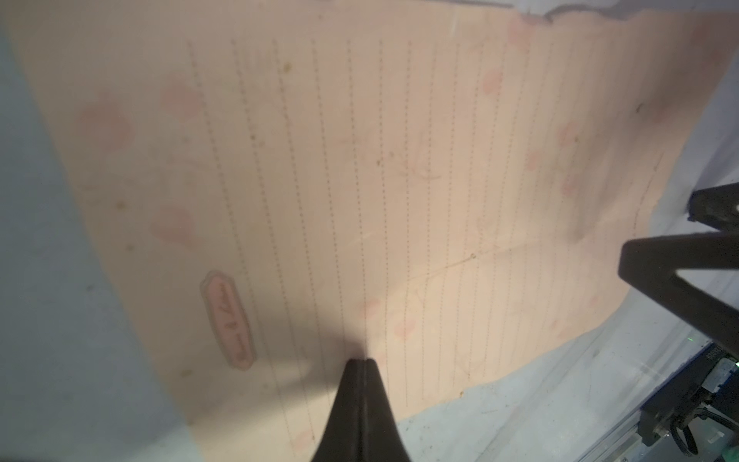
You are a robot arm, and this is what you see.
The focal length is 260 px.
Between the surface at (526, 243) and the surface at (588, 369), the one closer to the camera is the surface at (526, 243).
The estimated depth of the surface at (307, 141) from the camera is 2.5 in.
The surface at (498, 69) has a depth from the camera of 2.9 in.
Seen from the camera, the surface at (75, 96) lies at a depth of 1.9 in.
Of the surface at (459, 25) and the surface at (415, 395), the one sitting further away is the surface at (415, 395).
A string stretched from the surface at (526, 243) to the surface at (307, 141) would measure 3.6 in.
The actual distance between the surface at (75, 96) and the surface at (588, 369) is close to 10.4 in.
